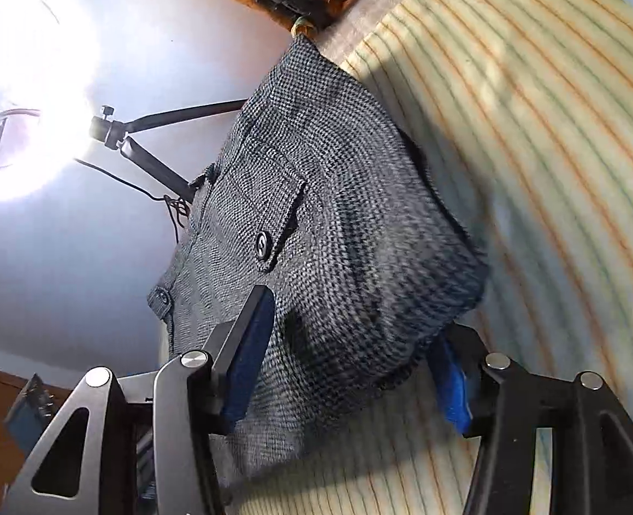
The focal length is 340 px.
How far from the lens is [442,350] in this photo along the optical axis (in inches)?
3.54

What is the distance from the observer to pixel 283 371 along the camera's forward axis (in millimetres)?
125

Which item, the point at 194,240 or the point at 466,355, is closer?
the point at 466,355

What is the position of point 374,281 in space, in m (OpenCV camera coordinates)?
(0.017, 0.007, 0.097)

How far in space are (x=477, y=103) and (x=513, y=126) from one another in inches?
0.93

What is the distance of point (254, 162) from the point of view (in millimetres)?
227

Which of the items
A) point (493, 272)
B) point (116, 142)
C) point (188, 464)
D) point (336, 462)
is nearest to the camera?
point (188, 464)

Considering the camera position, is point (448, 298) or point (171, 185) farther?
point (171, 185)

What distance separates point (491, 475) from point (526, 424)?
1.6cm

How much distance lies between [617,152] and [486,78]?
0.071 meters

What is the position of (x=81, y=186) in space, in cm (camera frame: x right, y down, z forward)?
(-33.7, -8.7, 39.1)

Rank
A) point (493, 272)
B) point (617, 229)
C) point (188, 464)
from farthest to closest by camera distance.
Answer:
point (493, 272), point (617, 229), point (188, 464)

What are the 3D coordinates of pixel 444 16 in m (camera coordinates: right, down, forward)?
(0.071, -0.133, 0.146)

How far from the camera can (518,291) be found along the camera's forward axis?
0.106 metres

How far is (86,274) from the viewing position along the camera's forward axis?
1.904 ft

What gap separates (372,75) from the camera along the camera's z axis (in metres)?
0.194

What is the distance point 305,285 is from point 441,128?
3.81 inches

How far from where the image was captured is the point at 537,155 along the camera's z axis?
103 mm

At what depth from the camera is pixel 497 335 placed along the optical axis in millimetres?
111

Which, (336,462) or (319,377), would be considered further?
(336,462)

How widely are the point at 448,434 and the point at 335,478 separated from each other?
0.274ft

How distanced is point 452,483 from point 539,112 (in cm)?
15.3

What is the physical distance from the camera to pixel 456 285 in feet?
0.276
